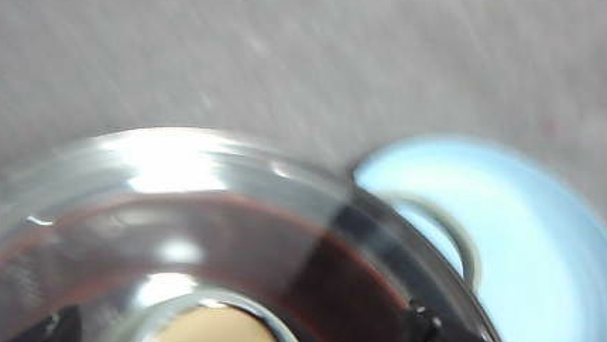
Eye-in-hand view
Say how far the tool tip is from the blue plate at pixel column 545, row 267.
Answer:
About 36.5 cm.
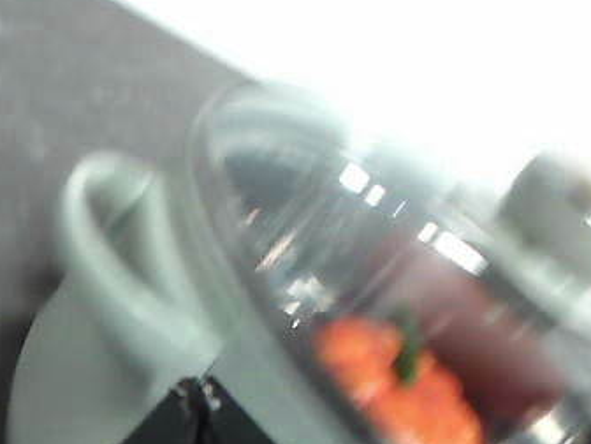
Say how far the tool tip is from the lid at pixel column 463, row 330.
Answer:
About 20.9 cm.
